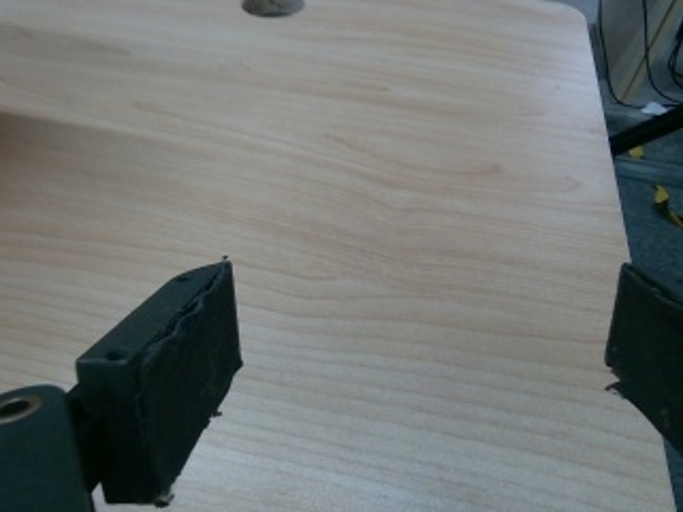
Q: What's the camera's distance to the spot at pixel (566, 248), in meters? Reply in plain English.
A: Measured from the camera, the spot at pixel (566, 248) is 0.214 m away.
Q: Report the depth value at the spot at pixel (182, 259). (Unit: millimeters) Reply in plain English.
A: In this image, the depth of the spot at pixel (182, 259) is roughly 213 mm.
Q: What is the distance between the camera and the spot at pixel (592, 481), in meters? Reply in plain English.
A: The range from the camera to the spot at pixel (592, 481) is 0.149 m.
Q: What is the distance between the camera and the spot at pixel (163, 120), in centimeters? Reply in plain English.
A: The estimated depth of the spot at pixel (163, 120) from the camera is 27.9 cm.
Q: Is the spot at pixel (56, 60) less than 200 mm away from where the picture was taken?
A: No
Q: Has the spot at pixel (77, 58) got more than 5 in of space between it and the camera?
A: Yes
